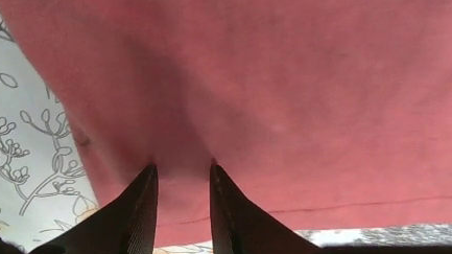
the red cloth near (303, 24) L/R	right
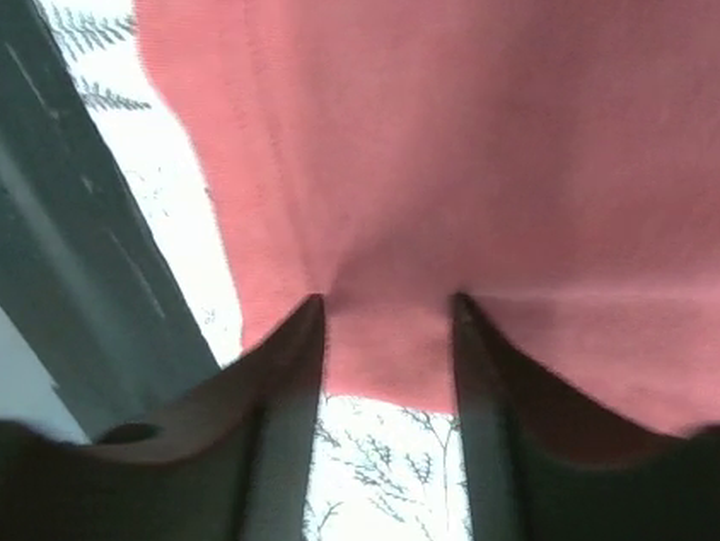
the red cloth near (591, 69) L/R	right
